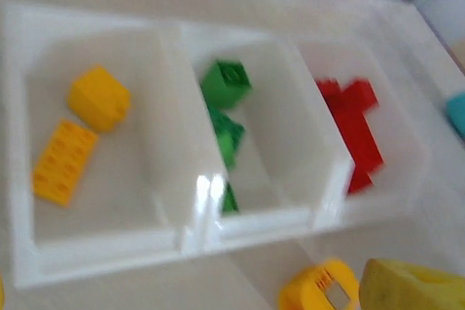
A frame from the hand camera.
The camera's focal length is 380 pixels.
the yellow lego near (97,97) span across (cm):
4.7
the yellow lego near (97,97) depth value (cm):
30.6
